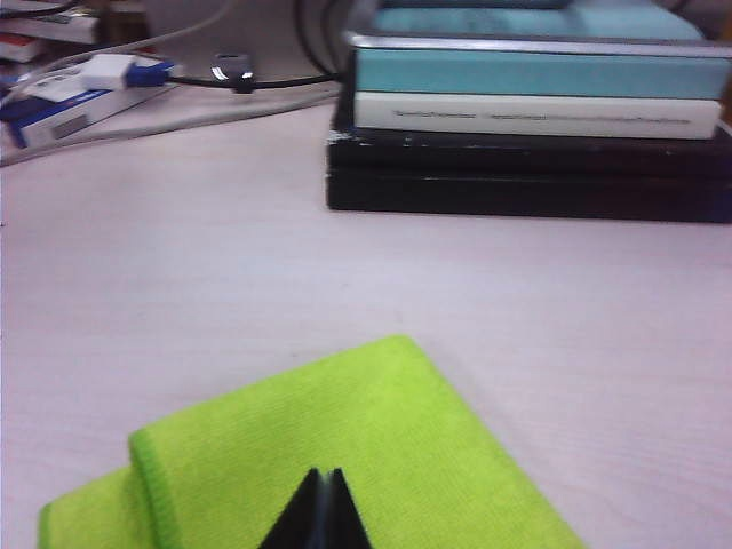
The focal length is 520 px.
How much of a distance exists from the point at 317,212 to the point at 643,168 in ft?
0.76

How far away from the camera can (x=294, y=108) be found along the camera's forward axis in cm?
53.3

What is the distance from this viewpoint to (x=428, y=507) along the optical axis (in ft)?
0.62

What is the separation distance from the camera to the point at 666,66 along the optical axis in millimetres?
358

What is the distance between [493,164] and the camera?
0.37 metres

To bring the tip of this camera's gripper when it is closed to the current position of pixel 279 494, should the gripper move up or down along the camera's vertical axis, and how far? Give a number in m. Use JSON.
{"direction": "down", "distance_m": 0.045}

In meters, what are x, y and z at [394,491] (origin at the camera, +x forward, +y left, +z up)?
(0.195, -0.008, -0.082)

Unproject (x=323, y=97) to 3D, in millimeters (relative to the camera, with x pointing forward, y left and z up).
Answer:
(550, 52, 185)

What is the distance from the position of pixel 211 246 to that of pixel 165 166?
12.9cm

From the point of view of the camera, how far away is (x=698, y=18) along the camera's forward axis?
1.521 ft

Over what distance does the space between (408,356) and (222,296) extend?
127mm

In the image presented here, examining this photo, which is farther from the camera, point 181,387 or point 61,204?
point 61,204

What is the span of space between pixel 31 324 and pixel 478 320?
0.25 m

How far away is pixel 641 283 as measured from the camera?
1.050ft

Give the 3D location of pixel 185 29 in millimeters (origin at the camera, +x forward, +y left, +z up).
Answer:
(574, 205, 267)

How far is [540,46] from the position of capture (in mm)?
357

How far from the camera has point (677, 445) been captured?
232mm

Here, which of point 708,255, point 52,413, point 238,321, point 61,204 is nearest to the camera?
point 52,413

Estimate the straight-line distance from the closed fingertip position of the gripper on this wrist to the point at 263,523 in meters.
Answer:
0.11

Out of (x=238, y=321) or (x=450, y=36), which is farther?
(x=450, y=36)

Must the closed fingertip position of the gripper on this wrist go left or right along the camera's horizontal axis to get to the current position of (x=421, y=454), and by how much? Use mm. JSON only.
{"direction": "right", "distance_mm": 28}

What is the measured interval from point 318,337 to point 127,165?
264 mm

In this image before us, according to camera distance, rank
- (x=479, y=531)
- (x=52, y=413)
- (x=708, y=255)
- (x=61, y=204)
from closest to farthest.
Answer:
1. (x=479, y=531)
2. (x=52, y=413)
3. (x=708, y=255)
4. (x=61, y=204)

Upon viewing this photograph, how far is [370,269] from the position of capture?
0.33m

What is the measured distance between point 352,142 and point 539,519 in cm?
26.1

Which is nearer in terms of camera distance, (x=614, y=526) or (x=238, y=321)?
(x=614, y=526)

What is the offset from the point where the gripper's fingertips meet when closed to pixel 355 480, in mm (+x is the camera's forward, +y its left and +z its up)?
(103, -2, -42)
